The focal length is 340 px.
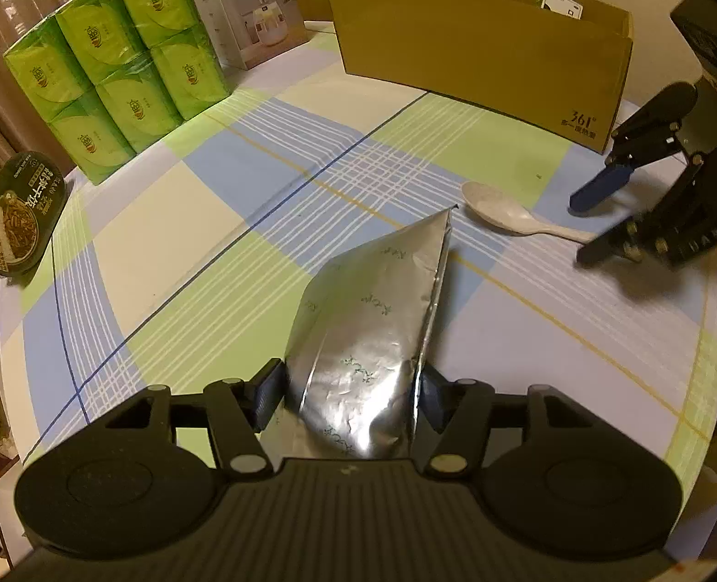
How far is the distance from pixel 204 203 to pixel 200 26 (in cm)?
27.2

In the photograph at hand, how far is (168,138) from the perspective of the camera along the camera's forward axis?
15.22 inches

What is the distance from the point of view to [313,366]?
0.14 metres

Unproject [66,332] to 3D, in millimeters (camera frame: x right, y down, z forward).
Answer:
(-285, 43, 245)

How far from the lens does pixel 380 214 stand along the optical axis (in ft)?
0.84

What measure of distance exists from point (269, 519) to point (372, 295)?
0.10 meters

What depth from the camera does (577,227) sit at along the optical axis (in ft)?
0.72

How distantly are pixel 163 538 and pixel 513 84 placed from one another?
14.87 inches

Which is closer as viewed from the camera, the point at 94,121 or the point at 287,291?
the point at 287,291

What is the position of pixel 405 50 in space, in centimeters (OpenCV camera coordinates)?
(5.4, -26.5, 30.9)

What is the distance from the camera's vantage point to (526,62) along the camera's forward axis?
23.4 centimetres

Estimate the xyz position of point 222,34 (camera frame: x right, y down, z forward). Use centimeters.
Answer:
(-22.5, -43.0, 42.2)

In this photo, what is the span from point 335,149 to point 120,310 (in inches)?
9.72

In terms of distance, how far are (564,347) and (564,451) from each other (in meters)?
0.14

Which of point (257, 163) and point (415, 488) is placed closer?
point (415, 488)

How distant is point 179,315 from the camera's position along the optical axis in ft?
0.77

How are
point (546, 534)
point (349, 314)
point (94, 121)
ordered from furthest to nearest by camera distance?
point (94, 121) → point (349, 314) → point (546, 534)

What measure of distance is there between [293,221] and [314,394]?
16.9 centimetres

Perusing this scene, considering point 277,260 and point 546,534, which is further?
point 277,260

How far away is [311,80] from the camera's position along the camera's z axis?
15.59 inches

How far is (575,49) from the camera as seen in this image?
0.624 feet

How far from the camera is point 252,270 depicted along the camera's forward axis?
0.25 meters

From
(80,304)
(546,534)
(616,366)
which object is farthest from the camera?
(80,304)
